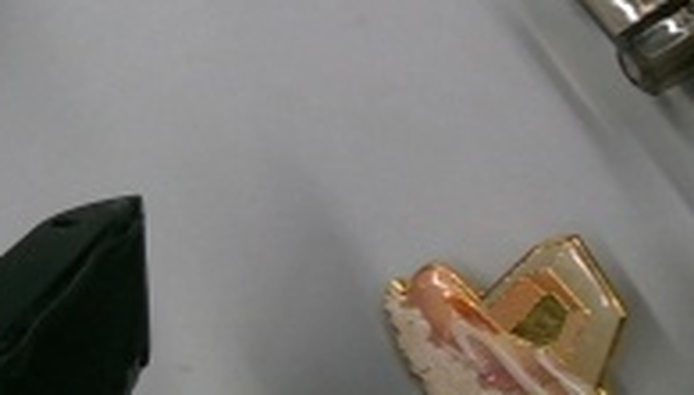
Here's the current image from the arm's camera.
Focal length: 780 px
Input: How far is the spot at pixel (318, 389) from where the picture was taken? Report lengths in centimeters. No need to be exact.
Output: Somewhere near 12 centimeters.
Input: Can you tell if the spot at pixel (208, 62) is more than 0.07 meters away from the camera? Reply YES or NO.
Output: YES
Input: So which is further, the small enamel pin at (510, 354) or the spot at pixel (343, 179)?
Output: Looks like the spot at pixel (343, 179).
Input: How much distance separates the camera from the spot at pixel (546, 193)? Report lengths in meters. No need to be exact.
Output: Estimated at 0.12 meters.
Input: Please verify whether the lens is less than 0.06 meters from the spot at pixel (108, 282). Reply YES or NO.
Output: NO
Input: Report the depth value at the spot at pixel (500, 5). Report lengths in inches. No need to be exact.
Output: 6 inches, roughly.
